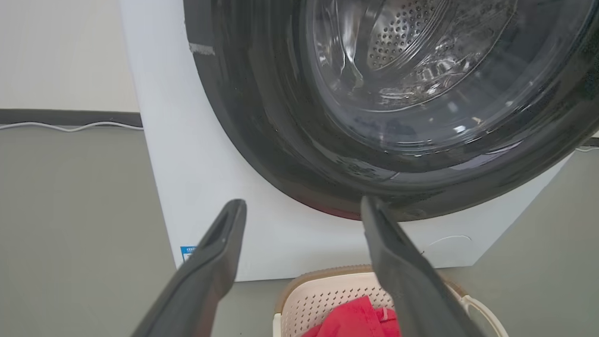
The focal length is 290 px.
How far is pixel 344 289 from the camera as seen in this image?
0.419 m

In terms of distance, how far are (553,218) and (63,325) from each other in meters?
1.054

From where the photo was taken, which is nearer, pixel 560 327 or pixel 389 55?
pixel 389 55

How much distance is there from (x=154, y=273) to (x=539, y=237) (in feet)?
2.737

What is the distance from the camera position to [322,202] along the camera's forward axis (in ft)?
1.172

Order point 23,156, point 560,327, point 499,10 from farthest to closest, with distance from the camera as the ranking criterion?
point 23,156 > point 560,327 > point 499,10

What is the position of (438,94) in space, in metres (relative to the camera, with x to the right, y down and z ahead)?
(0.165, -0.088, 0.339)

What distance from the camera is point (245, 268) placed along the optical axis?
1.532ft

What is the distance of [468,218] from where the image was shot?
46.6 centimetres

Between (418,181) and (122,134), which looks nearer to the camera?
(418,181)

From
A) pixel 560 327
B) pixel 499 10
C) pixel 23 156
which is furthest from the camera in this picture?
pixel 23 156

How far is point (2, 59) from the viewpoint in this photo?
2.342ft

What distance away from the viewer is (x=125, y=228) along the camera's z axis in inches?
22.46

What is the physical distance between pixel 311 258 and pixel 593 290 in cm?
61.0

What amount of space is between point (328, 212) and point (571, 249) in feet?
2.204

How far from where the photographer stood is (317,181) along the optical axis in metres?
0.337

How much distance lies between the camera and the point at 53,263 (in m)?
0.502

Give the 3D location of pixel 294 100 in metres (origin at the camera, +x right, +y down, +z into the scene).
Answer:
(-0.005, -0.068, 0.289)

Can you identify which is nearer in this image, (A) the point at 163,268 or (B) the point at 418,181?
(B) the point at 418,181

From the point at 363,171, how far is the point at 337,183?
0.034 meters

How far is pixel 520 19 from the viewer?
291 mm

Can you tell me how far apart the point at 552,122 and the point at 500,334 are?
0.267 metres

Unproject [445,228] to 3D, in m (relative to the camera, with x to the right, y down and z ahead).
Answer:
(0.241, 0.099, 0.472)
